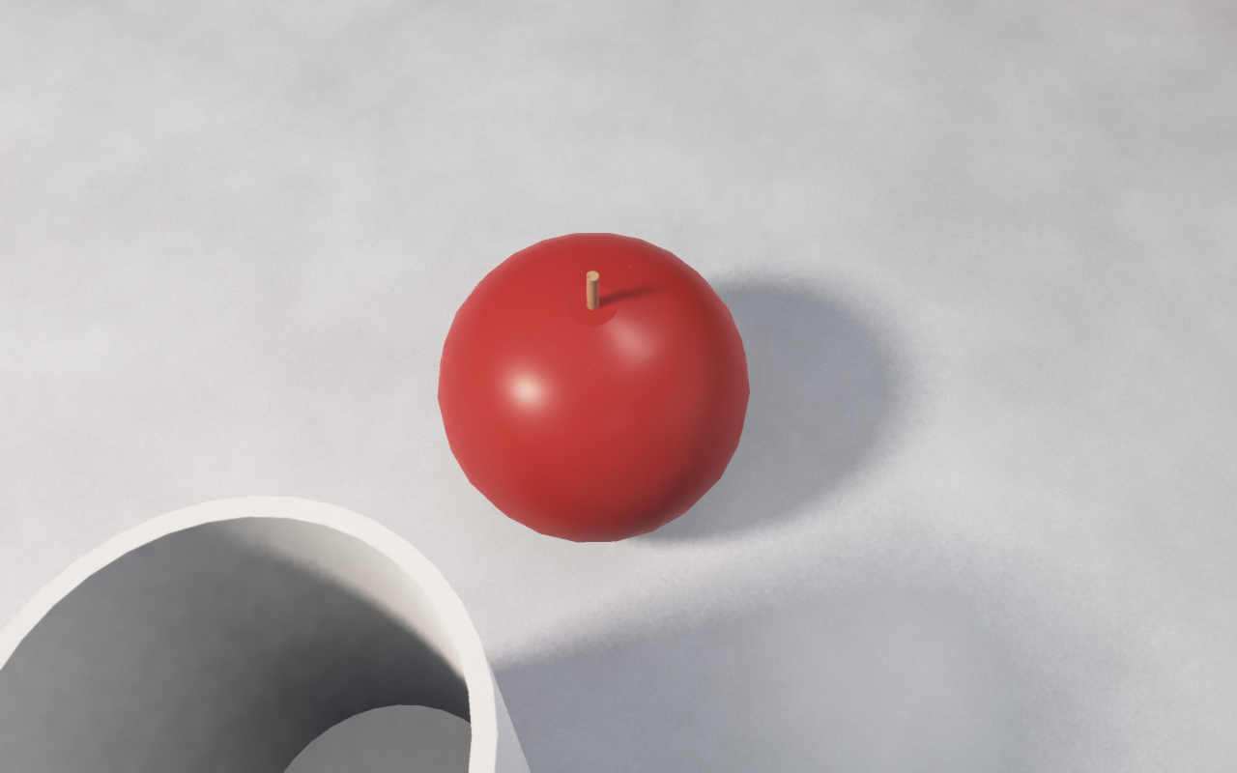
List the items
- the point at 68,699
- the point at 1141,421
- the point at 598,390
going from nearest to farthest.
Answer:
the point at 68,699
the point at 598,390
the point at 1141,421

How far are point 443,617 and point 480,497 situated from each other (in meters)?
0.134

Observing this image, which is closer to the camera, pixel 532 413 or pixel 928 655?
pixel 532 413

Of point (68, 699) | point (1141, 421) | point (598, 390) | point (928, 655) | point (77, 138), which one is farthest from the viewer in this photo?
point (77, 138)

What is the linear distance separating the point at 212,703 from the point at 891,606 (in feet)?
0.512

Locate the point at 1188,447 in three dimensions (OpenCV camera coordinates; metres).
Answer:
(0.155, 0.017, 0.267)

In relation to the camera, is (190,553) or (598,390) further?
(598,390)

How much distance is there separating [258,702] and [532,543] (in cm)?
8.1

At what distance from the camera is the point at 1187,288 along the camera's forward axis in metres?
0.294

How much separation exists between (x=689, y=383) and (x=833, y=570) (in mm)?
75

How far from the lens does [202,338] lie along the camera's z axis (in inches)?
11.03

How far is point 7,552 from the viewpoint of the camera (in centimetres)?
24.7

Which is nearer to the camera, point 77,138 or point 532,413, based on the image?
point 532,413

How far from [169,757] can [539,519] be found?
84 millimetres

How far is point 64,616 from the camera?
4.99 inches

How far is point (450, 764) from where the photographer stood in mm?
219

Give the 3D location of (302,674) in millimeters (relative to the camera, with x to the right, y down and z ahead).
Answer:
(-61, 56, 190)

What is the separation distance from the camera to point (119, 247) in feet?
0.972

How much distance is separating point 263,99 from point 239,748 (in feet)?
0.725

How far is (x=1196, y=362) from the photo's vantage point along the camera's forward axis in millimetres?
281

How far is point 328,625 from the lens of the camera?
17.2 cm

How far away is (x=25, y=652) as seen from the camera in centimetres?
12.3

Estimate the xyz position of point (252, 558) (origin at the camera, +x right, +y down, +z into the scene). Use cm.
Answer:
(-5.3, 2.5, 14.2)
